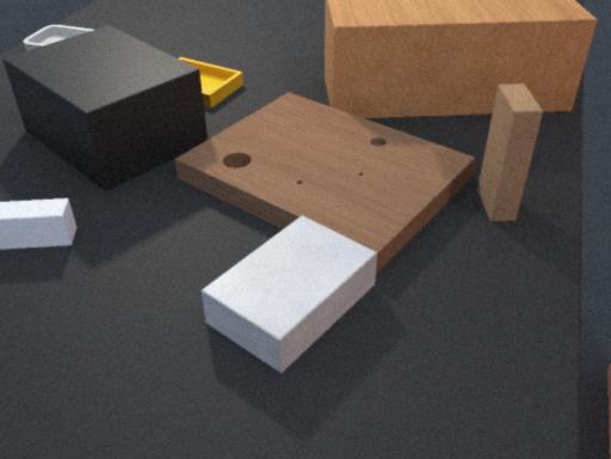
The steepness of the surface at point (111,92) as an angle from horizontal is 0°.
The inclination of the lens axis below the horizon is 39°.
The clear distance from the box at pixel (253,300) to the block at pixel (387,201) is 0.8 cm.
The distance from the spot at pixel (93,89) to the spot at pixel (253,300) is 25.8 cm.
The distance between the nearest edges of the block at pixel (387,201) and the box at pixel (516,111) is 1.3 cm.
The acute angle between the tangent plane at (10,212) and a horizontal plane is 1°.
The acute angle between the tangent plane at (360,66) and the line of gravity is 0°.
